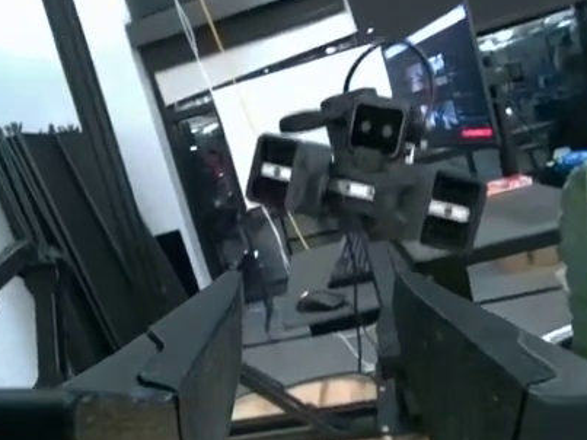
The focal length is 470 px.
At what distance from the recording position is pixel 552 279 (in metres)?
3.054

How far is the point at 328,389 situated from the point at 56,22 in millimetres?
766

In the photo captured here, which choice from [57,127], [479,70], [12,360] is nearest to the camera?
[479,70]

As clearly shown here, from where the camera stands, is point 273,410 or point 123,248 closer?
point 123,248

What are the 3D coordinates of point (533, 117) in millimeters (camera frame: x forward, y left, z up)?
(3353, -1704, 731)

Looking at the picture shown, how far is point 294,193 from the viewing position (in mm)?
371

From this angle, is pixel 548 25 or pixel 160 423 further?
pixel 548 25

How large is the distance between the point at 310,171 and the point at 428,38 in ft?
3.140

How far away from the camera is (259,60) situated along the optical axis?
138.83 inches

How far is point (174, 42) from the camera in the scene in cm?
362.2

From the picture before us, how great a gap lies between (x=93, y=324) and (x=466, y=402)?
319.3 centimetres

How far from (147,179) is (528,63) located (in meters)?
2.924

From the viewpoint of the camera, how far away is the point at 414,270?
112.3 centimetres

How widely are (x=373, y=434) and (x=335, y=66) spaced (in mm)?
2829

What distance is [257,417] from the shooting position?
0.835 m

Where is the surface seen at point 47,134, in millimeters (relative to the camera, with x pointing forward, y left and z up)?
(2921, 1568, 543)

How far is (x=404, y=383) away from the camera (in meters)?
0.741

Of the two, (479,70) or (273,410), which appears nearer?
(273,410)

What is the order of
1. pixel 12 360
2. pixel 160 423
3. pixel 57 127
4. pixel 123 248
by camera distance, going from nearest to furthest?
pixel 160 423 → pixel 123 248 → pixel 12 360 → pixel 57 127

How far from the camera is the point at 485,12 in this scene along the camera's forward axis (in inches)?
128.29

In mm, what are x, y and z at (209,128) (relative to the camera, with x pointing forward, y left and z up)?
(3687, 669, 722)

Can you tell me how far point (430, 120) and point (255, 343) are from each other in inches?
95.76

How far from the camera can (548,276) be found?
3.095m
